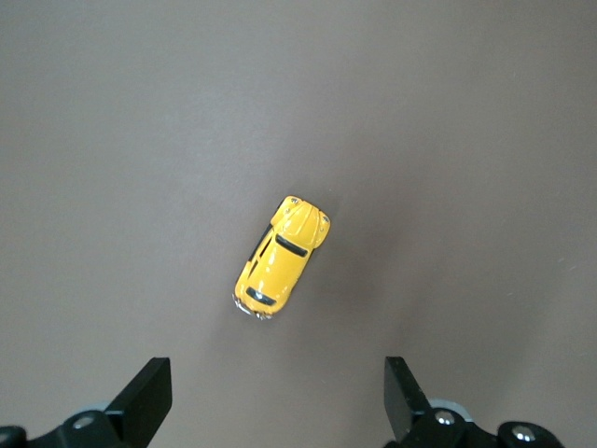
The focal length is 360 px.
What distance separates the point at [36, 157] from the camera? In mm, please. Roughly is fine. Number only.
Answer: 294
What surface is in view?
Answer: It is a plain, smooth grey surface.
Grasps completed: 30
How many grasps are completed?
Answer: 30 grasps are completed.
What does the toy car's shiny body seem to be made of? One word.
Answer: Metal
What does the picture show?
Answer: A small yellow toy car sits on a plain grey surface, with two black gripper fingers at the bottom edge.
